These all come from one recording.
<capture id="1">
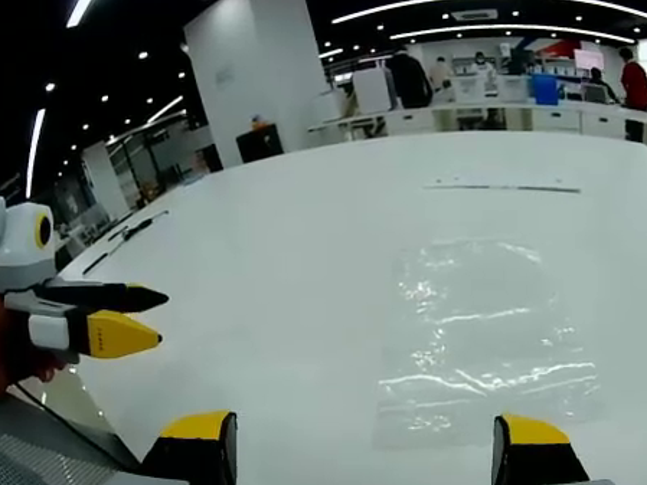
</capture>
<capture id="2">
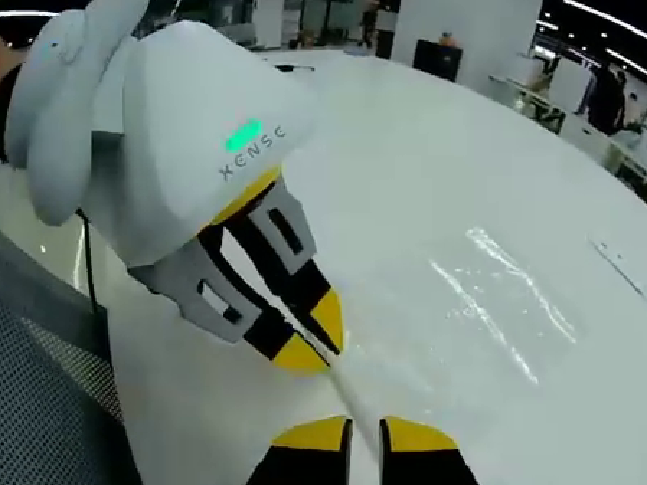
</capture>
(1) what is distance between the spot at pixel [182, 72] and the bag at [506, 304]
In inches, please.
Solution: About 11.6 inches
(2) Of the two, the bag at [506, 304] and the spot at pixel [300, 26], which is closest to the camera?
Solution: The bag at [506, 304]
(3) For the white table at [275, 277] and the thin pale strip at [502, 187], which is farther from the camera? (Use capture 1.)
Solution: The thin pale strip
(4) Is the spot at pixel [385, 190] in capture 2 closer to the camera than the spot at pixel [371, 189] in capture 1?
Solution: Yes
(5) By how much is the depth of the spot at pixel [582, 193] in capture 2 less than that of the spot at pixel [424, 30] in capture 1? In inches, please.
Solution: 160.7 inches
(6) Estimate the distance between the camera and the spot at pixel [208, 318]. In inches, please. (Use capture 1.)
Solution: About 14.0 inches
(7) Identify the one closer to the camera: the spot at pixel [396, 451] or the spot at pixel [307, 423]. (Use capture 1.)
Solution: The spot at pixel [396, 451]
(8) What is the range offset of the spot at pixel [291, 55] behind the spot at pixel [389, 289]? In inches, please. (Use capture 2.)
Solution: About 40.5 inches
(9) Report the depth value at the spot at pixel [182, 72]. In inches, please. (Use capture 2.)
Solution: About 2.7 inches
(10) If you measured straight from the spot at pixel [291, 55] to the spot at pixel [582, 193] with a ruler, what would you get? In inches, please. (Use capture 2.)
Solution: About 53.0 inches
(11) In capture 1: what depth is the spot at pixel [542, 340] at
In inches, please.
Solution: About 7.4 inches
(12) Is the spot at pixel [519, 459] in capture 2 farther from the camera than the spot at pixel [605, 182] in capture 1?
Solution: No
